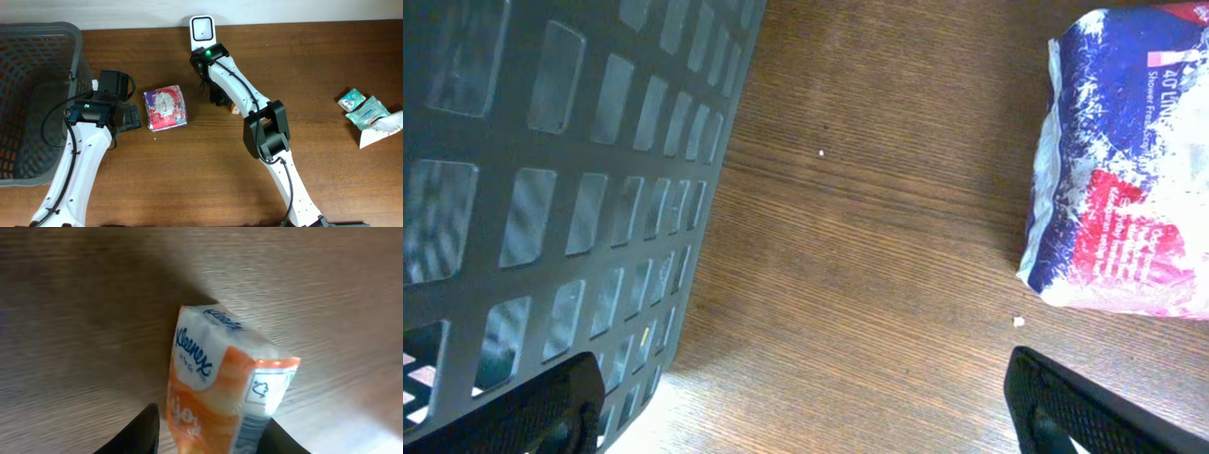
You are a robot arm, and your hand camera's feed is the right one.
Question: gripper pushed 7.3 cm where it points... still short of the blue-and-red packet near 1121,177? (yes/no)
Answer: Yes

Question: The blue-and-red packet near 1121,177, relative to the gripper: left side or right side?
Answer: right

